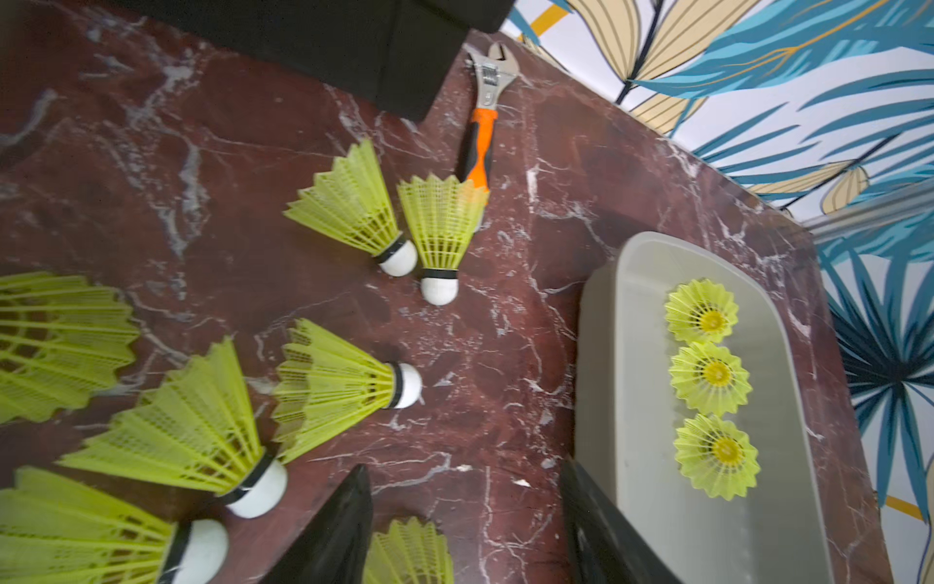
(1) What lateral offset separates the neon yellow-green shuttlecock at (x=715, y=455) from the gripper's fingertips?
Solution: For the neon yellow-green shuttlecock at (x=715, y=455): 23.8 centimeters to the right.
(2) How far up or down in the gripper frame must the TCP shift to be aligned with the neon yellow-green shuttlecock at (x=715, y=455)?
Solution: The TCP, moving up or down in gripper coordinates to center on the neon yellow-green shuttlecock at (x=715, y=455), needs to go 18.3 centimeters down.
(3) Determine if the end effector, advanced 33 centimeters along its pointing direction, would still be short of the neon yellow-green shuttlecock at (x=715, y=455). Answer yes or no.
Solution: No.
